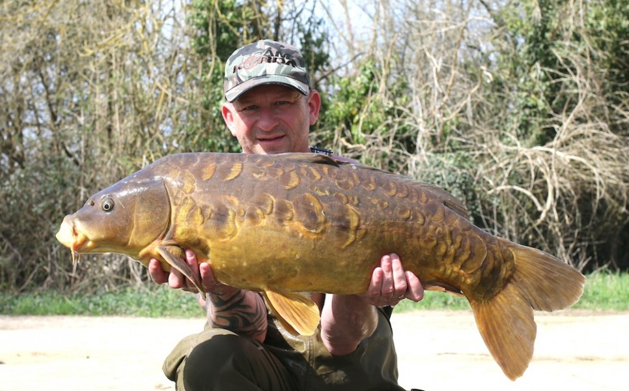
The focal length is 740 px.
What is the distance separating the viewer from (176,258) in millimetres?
2318

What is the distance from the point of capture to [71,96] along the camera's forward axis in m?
10.9

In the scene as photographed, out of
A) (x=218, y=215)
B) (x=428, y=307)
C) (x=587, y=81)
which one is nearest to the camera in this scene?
(x=218, y=215)

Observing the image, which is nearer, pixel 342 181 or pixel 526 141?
pixel 342 181

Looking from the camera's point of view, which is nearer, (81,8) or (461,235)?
(461,235)

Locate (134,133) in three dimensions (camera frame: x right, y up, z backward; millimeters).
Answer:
(-2342, 809, -9641)

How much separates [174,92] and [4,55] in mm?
2513

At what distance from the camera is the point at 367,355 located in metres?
3.22

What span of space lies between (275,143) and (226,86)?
341mm

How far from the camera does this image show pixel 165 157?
8.34ft

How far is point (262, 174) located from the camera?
7.97 ft

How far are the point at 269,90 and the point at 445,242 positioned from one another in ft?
4.02

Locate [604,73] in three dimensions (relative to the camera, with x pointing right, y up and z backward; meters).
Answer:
(3.90, 1.63, -9.98)

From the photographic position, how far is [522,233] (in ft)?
31.9

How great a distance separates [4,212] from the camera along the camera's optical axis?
32.2ft

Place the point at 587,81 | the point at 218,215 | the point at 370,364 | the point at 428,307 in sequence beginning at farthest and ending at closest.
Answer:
the point at 587,81, the point at 428,307, the point at 370,364, the point at 218,215

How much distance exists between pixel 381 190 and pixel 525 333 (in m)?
0.71

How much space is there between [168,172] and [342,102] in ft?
26.3

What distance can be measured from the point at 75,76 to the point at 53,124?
2.71 feet

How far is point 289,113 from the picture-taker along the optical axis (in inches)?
132

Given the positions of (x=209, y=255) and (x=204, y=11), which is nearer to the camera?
(x=209, y=255)

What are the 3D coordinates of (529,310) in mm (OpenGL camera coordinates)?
(756, -404, -2605)

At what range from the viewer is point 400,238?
8.13ft
